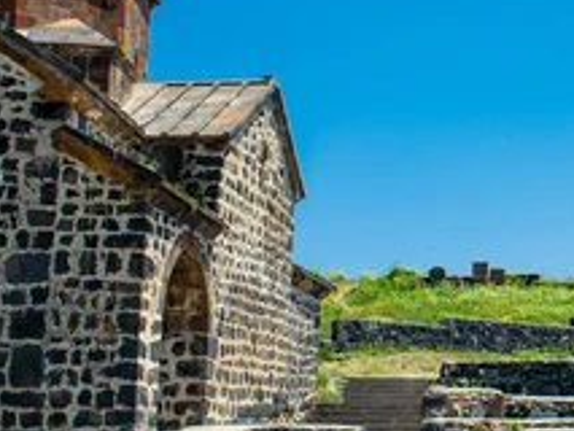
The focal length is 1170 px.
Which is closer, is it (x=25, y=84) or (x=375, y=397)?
(x=25, y=84)

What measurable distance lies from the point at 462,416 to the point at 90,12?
9.60 meters

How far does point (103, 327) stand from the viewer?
12865mm

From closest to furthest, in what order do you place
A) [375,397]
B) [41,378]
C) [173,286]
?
[41,378] < [173,286] < [375,397]

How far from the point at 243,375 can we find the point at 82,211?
171 inches

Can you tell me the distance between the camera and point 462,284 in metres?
39.2

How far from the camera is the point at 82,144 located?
1308cm

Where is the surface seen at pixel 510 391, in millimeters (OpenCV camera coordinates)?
(2881, 2291, 14979)

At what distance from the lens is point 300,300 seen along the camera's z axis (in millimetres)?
20105

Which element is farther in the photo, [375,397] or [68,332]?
[375,397]

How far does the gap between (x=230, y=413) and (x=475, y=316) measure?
19.2 m

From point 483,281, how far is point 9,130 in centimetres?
2843

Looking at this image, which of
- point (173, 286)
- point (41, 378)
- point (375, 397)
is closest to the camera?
point (41, 378)

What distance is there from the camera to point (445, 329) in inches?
1240

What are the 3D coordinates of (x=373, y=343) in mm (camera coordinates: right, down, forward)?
(2278, 3351, 30855)

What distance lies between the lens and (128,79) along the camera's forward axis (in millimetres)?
17739

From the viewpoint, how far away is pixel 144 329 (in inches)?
507

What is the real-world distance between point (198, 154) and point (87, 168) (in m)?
2.70

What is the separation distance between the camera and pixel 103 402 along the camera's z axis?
12740 mm

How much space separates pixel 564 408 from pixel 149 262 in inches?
186

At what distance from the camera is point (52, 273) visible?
12971 mm

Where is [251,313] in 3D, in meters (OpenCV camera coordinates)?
(-0.46, 1.39, 16.99)
